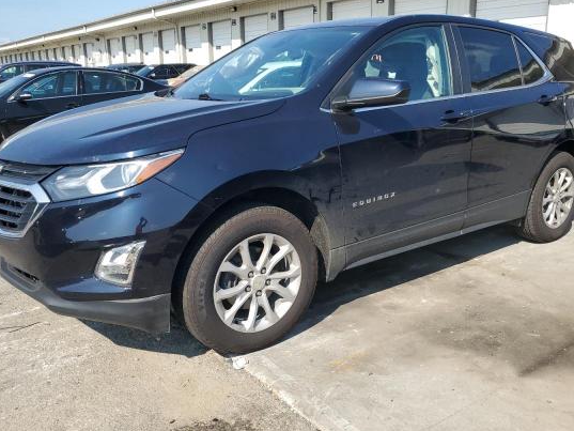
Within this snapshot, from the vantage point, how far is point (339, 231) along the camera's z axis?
10.2ft

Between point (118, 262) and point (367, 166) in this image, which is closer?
point (118, 262)

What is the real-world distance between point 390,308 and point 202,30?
24.9m

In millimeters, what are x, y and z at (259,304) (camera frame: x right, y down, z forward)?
(-149, 477, 2957)

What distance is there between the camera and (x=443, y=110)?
3.50m

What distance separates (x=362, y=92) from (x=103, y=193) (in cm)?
147

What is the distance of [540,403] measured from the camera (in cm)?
251

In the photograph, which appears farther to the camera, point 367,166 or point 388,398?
point 367,166

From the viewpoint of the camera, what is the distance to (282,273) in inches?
117

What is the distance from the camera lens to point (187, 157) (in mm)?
2604

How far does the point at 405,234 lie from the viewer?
3455 millimetres

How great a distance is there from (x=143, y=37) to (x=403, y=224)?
109 ft

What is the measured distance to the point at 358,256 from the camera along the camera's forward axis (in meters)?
3.29

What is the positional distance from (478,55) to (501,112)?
1.46 feet

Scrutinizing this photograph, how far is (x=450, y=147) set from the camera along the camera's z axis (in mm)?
3537

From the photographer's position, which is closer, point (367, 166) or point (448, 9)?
point (367, 166)

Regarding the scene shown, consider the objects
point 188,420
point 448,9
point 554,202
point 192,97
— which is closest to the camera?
point 188,420

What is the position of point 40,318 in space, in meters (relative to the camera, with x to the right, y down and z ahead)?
(-1.57, 0.65, 3.54)

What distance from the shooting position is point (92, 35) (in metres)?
41.0

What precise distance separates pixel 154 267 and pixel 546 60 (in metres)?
3.63

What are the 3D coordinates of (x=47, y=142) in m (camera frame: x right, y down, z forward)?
(-1.22, -0.37, 2.80)

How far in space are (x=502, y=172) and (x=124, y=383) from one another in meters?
2.91

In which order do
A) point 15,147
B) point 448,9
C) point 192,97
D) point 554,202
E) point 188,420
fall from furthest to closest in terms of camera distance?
point 448,9, point 554,202, point 192,97, point 15,147, point 188,420
